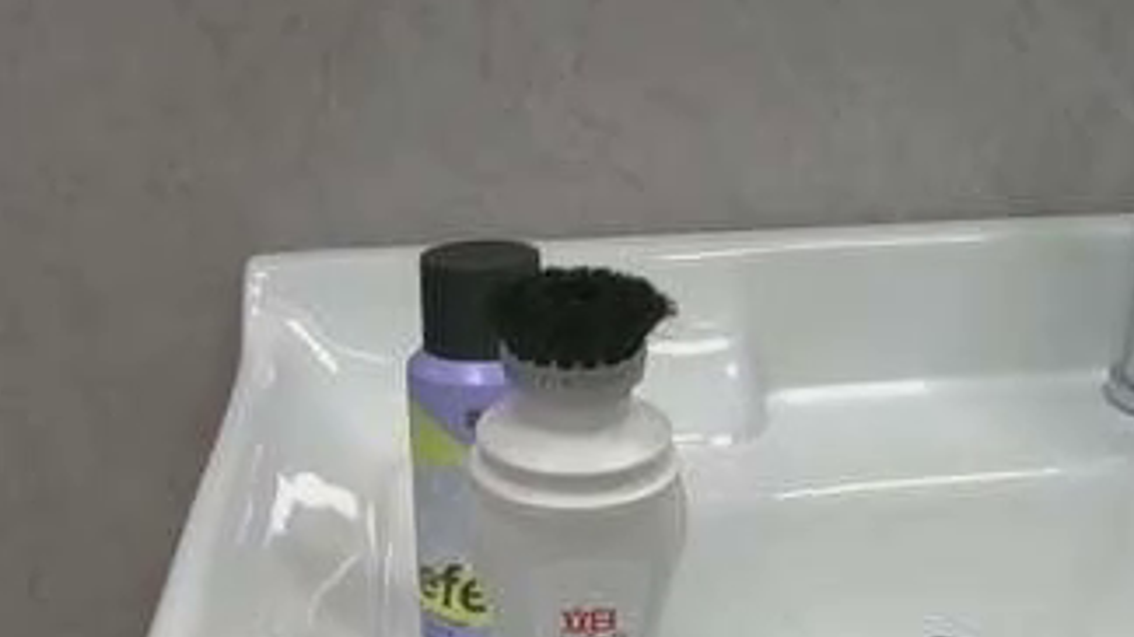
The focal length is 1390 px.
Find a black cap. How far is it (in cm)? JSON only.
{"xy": [456, 313], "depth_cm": 36.8}
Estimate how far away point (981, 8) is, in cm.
60.2
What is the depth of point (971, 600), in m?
0.54
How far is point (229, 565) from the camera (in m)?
0.39
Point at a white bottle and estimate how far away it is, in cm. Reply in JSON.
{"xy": [575, 463], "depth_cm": 24.1}
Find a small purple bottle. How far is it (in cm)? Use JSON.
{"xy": [456, 383], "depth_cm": 36.8}
